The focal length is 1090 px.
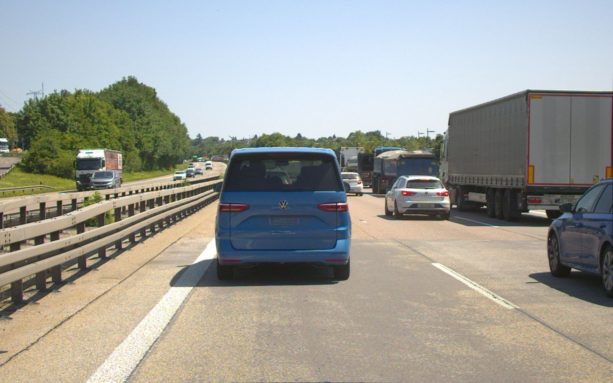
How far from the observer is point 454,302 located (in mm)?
12944

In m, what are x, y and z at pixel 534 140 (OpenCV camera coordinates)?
(6.73, -1.37, 32.00)

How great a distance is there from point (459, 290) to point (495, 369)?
218 inches

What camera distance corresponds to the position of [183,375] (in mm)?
8143

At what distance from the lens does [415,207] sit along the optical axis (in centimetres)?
3426

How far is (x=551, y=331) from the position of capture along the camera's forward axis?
1055cm

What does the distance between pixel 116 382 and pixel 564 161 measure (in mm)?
25359

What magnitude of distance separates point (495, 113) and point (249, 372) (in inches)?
1204

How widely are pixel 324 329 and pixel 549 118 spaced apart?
22.4 meters

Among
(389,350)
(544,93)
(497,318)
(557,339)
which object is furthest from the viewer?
(544,93)

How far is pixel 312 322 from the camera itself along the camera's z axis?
11136mm

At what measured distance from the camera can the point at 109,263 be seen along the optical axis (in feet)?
59.9

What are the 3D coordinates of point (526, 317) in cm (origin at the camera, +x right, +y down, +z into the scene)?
(234, 135, 1150)

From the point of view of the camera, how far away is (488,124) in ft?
127

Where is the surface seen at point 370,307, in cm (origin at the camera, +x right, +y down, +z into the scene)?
(74, 135, 1237)

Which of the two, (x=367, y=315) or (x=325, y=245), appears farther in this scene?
(x=325, y=245)

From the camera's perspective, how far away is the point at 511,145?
1387 inches

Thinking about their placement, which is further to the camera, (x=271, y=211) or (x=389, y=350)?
(x=271, y=211)

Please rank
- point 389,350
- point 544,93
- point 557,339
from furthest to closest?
point 544,93 > point 557,339 > point 389,350

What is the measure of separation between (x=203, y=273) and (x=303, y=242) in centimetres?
259

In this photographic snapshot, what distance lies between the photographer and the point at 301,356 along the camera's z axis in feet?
29.7

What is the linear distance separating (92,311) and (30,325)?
44.0 inches
